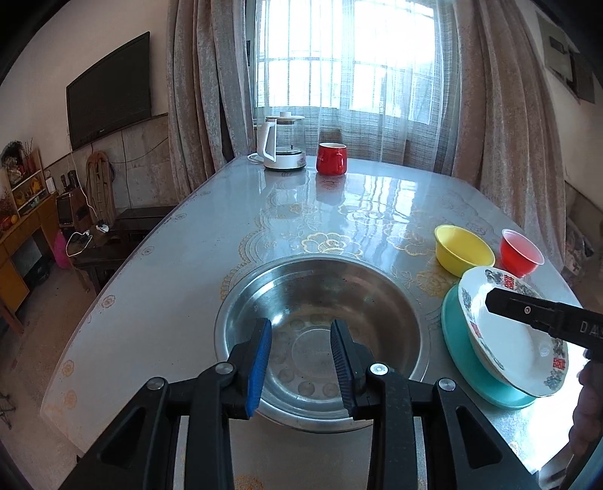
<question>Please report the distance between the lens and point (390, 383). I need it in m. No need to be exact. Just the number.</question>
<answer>0.07</answer>
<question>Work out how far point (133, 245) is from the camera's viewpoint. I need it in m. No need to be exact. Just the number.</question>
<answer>1.07</answer>
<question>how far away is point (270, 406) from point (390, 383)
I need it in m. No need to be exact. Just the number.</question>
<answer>0.09</answer>
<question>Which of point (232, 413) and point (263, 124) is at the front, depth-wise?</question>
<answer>point (232, 413)</answer>
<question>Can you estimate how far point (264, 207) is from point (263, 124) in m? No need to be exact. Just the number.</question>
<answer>0.28</answer>
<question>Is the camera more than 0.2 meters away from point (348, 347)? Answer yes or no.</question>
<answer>No</answer>
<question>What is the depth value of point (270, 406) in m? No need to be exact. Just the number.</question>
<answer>0.12</answer>
